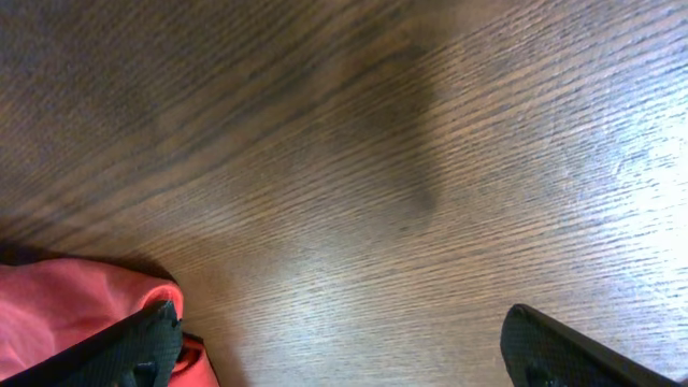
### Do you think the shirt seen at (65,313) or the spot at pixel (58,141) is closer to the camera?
spot at pixel (58,141)

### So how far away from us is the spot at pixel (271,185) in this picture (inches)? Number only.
5.6

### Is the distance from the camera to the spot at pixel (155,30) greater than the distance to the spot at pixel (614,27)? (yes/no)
yes

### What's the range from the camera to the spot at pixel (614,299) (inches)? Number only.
4.9

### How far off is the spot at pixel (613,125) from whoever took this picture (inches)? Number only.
3.8

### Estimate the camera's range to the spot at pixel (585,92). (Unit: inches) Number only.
3.8

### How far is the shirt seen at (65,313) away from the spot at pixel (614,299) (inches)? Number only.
10.6

